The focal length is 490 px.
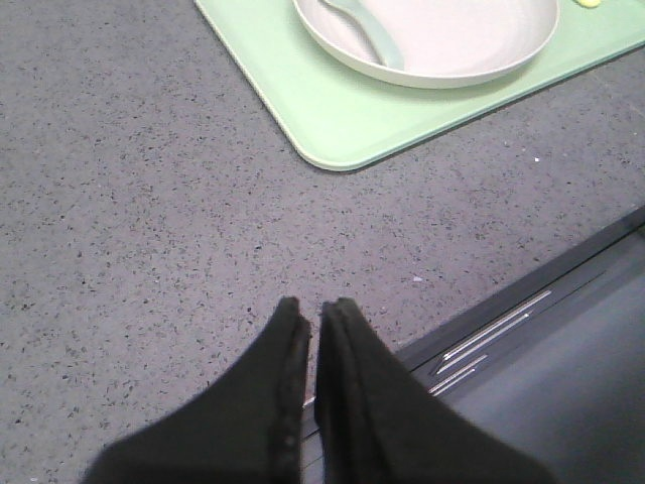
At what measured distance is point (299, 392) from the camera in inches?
3.64

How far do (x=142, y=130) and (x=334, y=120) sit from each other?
5.53 inches

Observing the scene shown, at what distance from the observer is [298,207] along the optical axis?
0.330 metres

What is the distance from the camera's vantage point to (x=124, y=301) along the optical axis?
29.0cm

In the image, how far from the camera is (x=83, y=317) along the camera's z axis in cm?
28.4

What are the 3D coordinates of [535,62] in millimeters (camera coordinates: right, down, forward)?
(176, -131, 414)

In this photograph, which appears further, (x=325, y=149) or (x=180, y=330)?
(x=325, y=149)

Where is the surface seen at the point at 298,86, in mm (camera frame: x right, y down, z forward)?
(-19, -105, 389)

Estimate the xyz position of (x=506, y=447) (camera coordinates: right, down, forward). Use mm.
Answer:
(24, 30, 66)

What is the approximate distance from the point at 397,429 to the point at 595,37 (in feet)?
1.537

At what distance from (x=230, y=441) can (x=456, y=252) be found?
0.272 meters

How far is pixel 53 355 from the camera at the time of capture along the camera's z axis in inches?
10.70

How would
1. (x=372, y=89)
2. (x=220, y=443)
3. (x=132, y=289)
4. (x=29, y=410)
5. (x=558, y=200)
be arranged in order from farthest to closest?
(x=372, y=89) → (x=558, y=200) → (x=132, y=289) → (x=29, y=410) → (x=220, y=443)

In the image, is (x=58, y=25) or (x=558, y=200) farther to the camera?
(x=58, y=25)

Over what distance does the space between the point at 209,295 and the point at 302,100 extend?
0.559 feet

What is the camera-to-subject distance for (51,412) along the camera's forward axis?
256 mm

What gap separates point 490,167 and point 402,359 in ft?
0.510

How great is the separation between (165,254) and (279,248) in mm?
70

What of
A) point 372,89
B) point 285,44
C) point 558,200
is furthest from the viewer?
point 285,44

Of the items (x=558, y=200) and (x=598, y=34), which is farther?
(x=598, y=34)

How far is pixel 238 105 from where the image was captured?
1.242 ft

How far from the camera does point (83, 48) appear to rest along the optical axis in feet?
1.336

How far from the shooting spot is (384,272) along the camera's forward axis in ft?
1.005
